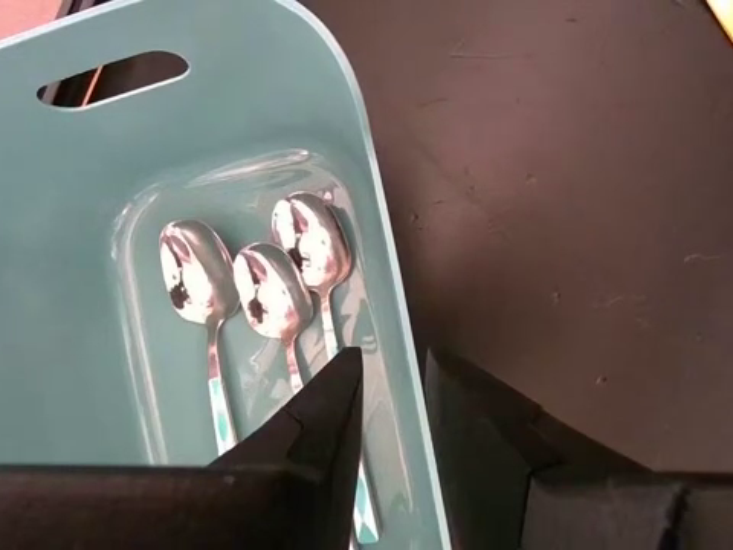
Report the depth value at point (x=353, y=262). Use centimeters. It's roughly 24.9 centimeters from the lens.
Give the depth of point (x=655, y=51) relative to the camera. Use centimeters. It's about 22.9 centimeters away.
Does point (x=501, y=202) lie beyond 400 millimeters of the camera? No
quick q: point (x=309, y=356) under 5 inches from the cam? No
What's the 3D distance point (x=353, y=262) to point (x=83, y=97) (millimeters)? approx 184 millimeters
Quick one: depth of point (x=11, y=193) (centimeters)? It's roughly 20.9 centimeters from the lens.
